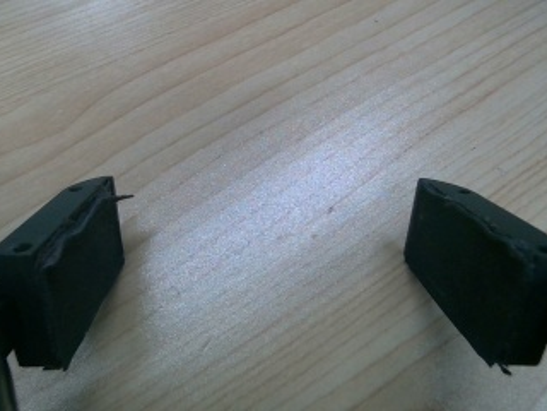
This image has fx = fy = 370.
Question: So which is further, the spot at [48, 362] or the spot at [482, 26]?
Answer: spot at [482, 26]

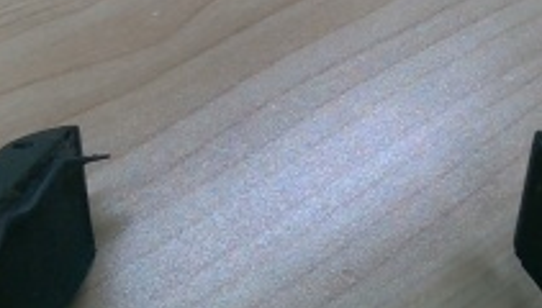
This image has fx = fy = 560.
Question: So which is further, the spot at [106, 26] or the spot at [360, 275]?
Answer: spot at [106, 26]

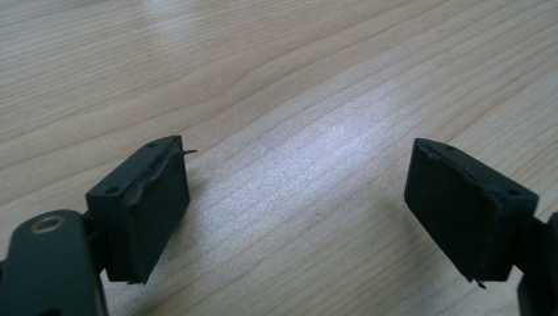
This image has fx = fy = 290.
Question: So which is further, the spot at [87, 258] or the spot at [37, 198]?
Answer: spot at [37, 198]

